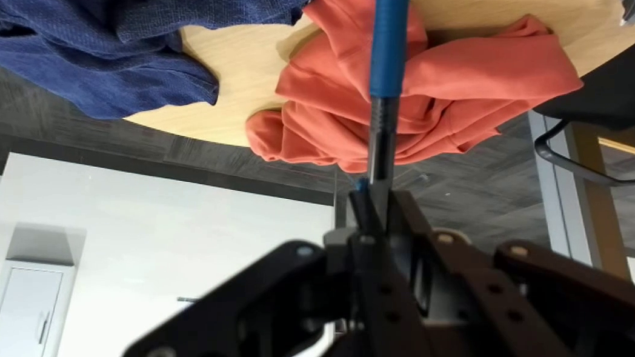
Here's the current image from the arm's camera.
the pen near [390, 37] z-depth: 15 cm
the surface at [293, 214] or the surface at [192, 96] nearer camera: The surface at [192, 96]
3D distance between the pen near [390, 37] and the surface at [26, 220]: 300 cm
the surface at [54, 322] distance from viewpoint: 240 cm
deeper object, the surface at [26, 220] vs the surface at [221, 15]: The surface at [26, 220]
